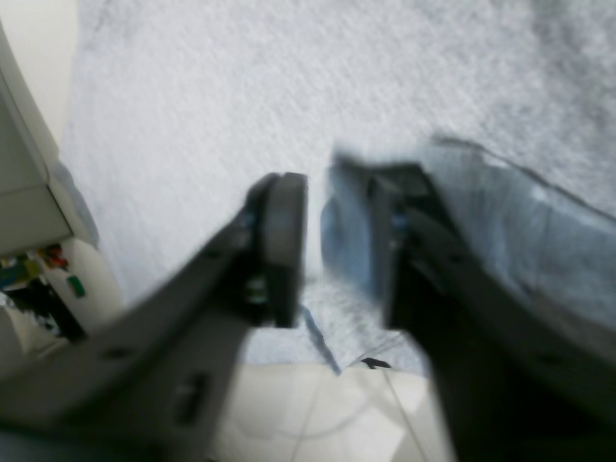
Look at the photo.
### What distance is point column 525, row 135 from the camera at in centimetres? Use a full sentence.
The camera sees point column 525, row 135 at a depth of 12.0cm.

### Please report the distance between the lens and point column 94, row 156. Give it in centimetres. Use a full sentence.
In camera coordinates, point column 94, row 156 has a depth of 42.9cm.

### Point column 133, row 172 or point column 614, row 94, which one's closer? Use a full sentence.
Comparing point column 614, row 94 and point column 133, row 172, the smaller distance from the camera belongs to point column 614, row 94.

### I want to know how far point column 177, row 291 is from the camera. Give it in centimetres. Use a full sentence.
In this image, the depth of point column 177, row 291 is roughly 7.2cm.

### For this image, determine the depth of point column 201, row 160. Give it in centimetres. Use a full sentence.
Point column 201, row 160 has a depth from the camera of 27.4cm.

### I want to know how far point column 382, row 402 is from the camera. Give it in centimetres. Use a full sentence.
Point column 382, row 402 is at a depth of 22.5cm.

### Report the point-to-point distance between point column 382, row 402 and point column 94, row 156. Give it in centimetres. Use a full sentence.
Point column 94, row 156 lies at a distance from point column 382, row 402 of about 41.1cm.

